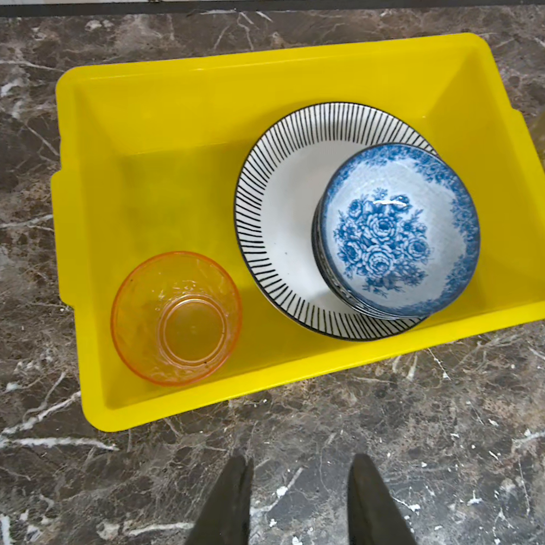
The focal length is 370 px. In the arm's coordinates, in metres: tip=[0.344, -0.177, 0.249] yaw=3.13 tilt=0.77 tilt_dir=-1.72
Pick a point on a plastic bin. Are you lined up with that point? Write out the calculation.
Plastic bin: pixel (260, 87)
Spot straight below the gripper: (255, 419)
Offset right in the image ≈ -0.007 m
Offset up in the image ≈ 0.257 m
Image right, in the arm's axes = (cos(yaw), sin(yaw)) = (cos(3.13), sin(3.13)) = (-1.000, 0.012)
Image up, in the arm's axes = (-sin(yaw), cos(yaw)) = (-0.012, -1.000)
Move = offset right × image right + offset up × image up = -0.007 × (-1.000, 0.012) + 0.257 × (-0.012, -1.000) = (0.004, -0.257) m
Target = tip + move = (0.344, -0.177) + (0.004, -0.257) = (0.348, -0.434) m
Length of the move = √(0.004² + (-0.257)²) = 0.257 m
Lined up (within 0.02 m)? 0.257 ≥ 0.02, so no
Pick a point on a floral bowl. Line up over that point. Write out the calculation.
Floral bowl: pixel (394, 227)
Spot straight below the gripper: (255, 419)
Offset right in the image ≈ 0.105 m
Offset up in the image ≈ 0.140 m
Image right, in the arm's axes = (cos(yaw), sin(yaw)) = (cos(3.13), sin(3.13)) = (-1.000, 0.012)
Image up, in the arm's axes = (-sin(yaw), cos(yaw)) = (-0.012, -1.000)
Move = offset right × image right + offset up × image up = 0.105 × (-1.000, 0.012) + 0.140 × (-0.012, -1.000) = (-0.107, -0.139) m
Target = tip + move = (0.344, -0.177) + (-0.107, -0.139) = (0.237, -0.316) m
Length of the move = √((-0.107)² + (-0.139)²) = 0.175 m
Already lined up (within 0.02 m)? 0.175 ≥ 0.02, so no
